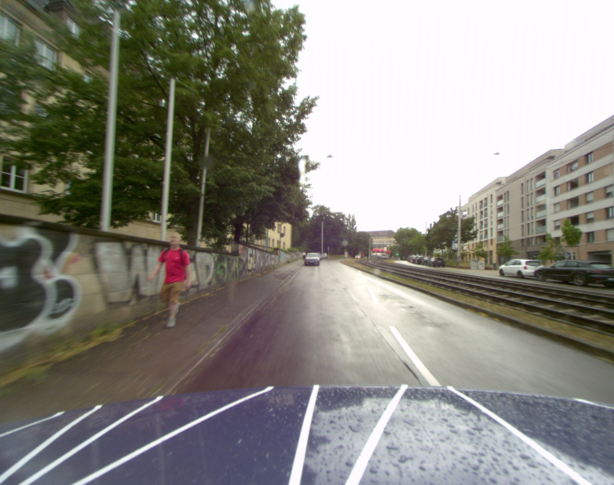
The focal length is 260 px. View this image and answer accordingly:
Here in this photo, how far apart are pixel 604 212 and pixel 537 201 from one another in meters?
15.3

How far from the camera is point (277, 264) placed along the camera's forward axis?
23.8 metres

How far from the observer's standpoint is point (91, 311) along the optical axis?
4.22 meters

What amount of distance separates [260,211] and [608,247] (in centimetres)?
4605

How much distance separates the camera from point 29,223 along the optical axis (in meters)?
15.7

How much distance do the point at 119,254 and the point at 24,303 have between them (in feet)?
5.34

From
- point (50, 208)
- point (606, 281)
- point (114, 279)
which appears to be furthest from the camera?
point (606, 281)

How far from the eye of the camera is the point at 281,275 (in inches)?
664

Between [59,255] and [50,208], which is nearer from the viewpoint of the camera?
[59,255]

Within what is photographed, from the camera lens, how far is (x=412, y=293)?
10481mm

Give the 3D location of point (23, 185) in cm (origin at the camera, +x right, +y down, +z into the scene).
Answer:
(-1785, -353, 1739)

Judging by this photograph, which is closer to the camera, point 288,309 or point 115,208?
point 288,309

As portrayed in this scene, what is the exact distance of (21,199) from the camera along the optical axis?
15379mm

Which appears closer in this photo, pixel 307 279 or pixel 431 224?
pixel 307 279

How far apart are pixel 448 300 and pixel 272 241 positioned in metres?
47.5

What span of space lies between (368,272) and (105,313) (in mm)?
18832

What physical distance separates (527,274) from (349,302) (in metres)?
18.7

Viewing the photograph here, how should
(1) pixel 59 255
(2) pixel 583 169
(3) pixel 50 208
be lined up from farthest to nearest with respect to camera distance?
(2) pixel 583 169
(3) pixel 50 208
(1) pixel 59 255

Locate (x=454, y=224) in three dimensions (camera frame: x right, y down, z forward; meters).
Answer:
(22.37, -2.62, 38.75)

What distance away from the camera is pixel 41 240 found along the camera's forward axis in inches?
135

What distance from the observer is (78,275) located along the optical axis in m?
4.00

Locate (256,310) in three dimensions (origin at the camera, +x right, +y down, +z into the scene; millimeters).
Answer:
(-1350, 1848, 7031)

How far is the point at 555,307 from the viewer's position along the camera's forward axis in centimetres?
776
